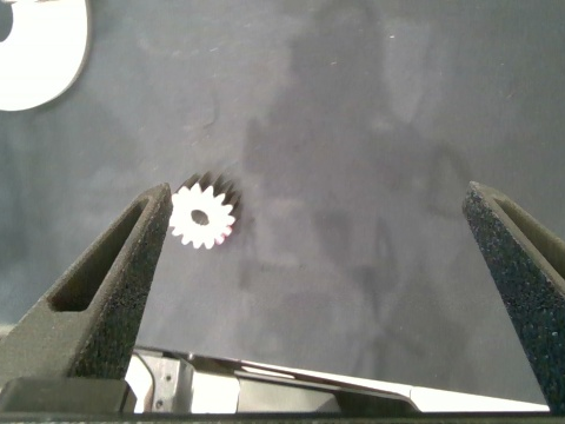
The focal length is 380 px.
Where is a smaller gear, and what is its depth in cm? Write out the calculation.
Location: (205, 199)
Edges: (200, 247), (207, 173)
Size in pixels = √((207 - 200)² + (247 - 173)²) = 74 px
True size ≈ 5.6 cm
Depth = focal length · true size / size in pixels = 380 · 5.6 / 74 = 28.8 cm
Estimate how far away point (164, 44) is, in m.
0.258
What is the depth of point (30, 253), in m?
0.346
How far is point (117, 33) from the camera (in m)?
0.259
